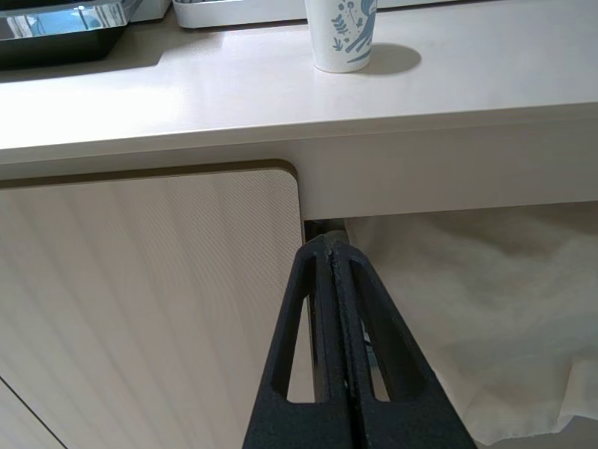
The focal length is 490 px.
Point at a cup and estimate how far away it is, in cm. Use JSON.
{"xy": [332, 42], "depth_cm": 42.5}
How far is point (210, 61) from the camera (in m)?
0.488
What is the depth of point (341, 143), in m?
0.403
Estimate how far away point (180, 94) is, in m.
0.441
